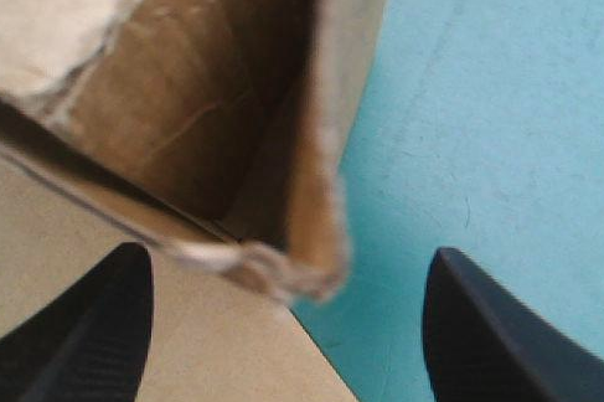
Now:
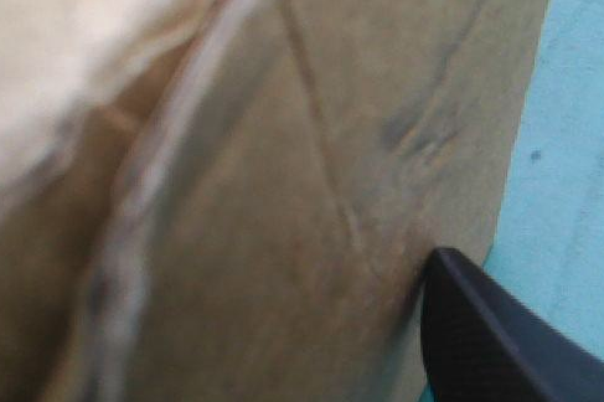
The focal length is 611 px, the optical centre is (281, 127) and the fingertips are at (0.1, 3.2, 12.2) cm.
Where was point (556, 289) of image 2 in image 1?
[419, 83]
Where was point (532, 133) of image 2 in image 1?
out of view
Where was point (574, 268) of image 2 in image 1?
[435, 68]
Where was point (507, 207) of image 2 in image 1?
[391, 19]
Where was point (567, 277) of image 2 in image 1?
[429, 74]
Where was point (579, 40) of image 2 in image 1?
out of view
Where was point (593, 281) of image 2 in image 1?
[448, 77]
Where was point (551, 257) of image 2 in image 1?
[419, 59]
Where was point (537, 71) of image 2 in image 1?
out of view
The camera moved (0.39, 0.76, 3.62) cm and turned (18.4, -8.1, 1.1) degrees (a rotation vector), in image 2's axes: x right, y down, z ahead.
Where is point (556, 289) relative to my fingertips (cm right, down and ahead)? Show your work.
In image 1: (419, 83)
Lens distortion: small, but the shift is too small to rely on once the turn is undone
Depth ~ 19.8 cm
Right of the camera = (x - centre x) * depth / focal length = (556 - 281) * 19.8 / 611 = 8.9 cm
Down from the camera = (y - centre y) * depth / focal length = (289 - 127) * 19.8 / 611 = 5.2 cm
Offset = (right, down, depth) - fingertips = (8.9, 5.2, 19.8) - (0.1, 3.2, 12.2) = (8.8, 2.0, 7.6) cm
If I closed now, would that point be between the fingertips? no
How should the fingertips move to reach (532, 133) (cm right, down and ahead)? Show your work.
In image 1: out of view, so can't triangulate
Depth ~ 22.3 cm
Right of the camera = (x - centre x) * depth / focal length = (532 - 281) * 22.3 / 611 = 9.2 cm
Down from the camera = (y - centre y) * depth / focal length = (133 - 127) * 22.3 / 611 = 0.2 cm
Offset = (right, down, depth) - fingertips = (9.2, 0.2, 22.3) - (0.1, 3.2, 12.2) = (9.1, -3.0, 10.1) cm
If I closed now, would that point be between the fingertips? no
